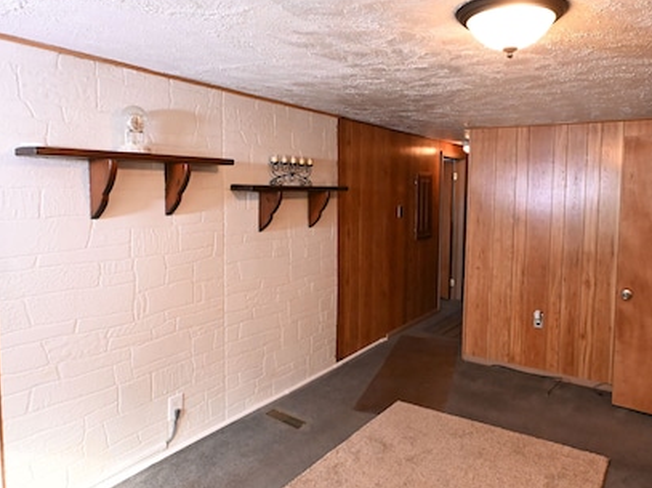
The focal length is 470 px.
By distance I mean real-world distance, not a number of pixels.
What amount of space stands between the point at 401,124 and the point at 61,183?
2797 mm

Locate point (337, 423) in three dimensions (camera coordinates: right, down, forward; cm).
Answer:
(9, 120, 326)

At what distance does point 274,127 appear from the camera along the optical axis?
11.1 ft

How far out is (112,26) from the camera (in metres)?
1.91

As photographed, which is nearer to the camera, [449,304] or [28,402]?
[28,402]

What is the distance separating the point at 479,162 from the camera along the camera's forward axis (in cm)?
418

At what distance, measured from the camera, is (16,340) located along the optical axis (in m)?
2.28

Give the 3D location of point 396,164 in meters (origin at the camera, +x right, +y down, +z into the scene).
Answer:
(0.75, -0.83, 4.83)

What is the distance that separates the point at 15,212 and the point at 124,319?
747 mm

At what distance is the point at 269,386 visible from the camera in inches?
141

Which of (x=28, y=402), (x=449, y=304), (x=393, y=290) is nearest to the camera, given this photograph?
(x=28, y=402)

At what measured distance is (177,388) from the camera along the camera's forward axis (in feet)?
9.71

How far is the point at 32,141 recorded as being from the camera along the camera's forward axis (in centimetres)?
227

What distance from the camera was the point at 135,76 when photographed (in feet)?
8.46

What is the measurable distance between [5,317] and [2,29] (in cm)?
120

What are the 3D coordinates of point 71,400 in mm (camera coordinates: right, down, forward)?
(-1201, 746, 2483)

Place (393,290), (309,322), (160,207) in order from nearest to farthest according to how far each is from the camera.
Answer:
1. (160,207)
2. (309,322)
3. (393,290)

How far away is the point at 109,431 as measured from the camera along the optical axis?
8.75 ft

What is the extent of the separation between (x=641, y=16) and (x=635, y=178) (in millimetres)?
2066

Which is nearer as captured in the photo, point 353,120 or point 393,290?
point 353,120

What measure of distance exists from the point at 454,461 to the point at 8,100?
2868 millimetres

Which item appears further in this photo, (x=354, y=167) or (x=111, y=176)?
(x=354, y=167)

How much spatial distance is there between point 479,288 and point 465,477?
204 centimetres
